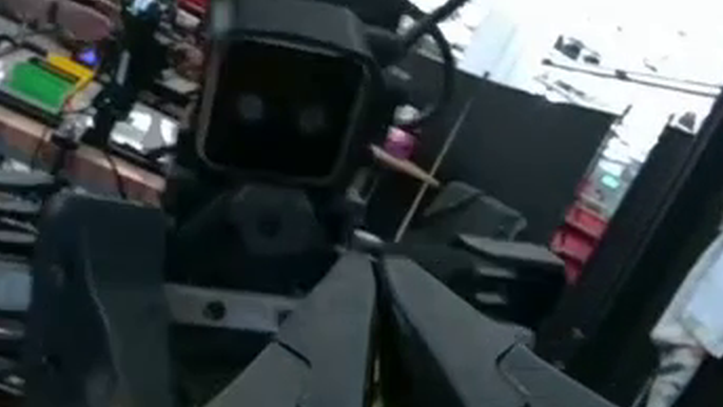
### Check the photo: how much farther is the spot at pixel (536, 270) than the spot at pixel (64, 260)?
about 4.9 centimetres

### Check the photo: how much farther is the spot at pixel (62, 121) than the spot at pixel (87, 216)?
about 146.4 centimetres

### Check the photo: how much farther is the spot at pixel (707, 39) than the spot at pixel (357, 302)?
about 416.4 centimetres

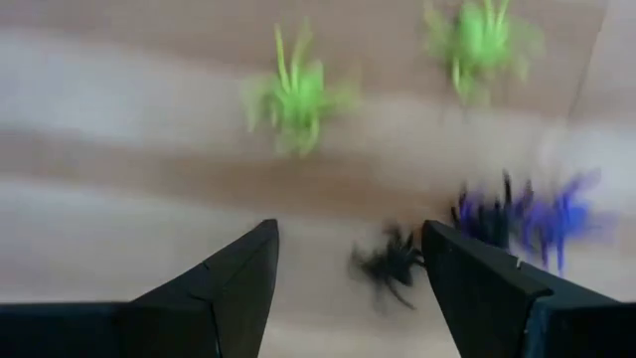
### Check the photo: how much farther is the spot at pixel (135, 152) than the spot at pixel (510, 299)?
about 3.7 centimetres

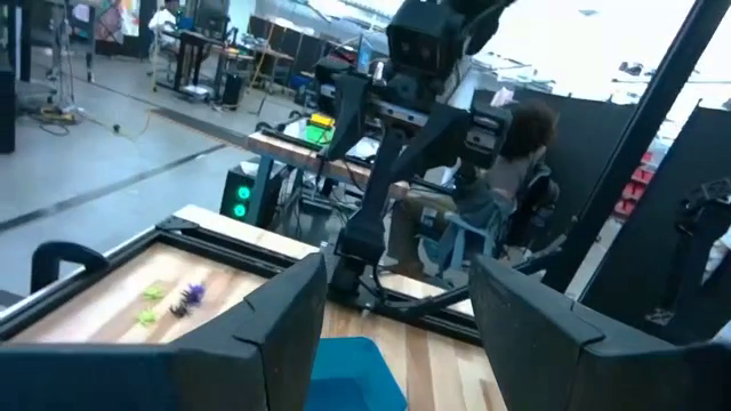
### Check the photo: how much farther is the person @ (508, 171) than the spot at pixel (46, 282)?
about 113.5 centimetres

